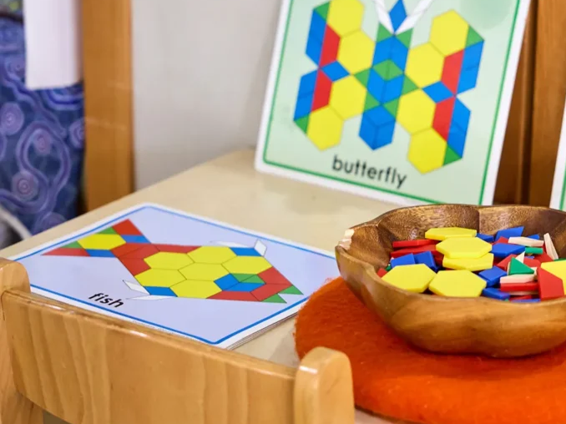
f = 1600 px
Query: Length of the yellow hexagon block near [457, 284]?
Result: 0.05 m or so.
Query: How far does the wooden bowl near [482, 312] lie from the point of view of this shot?
Result: 1.37 m, roughly.
Query: Distance between the orange felt mat near [524, 384] and the wooden bowl near [482, 312] please
Result: It comes to 0.08 m.
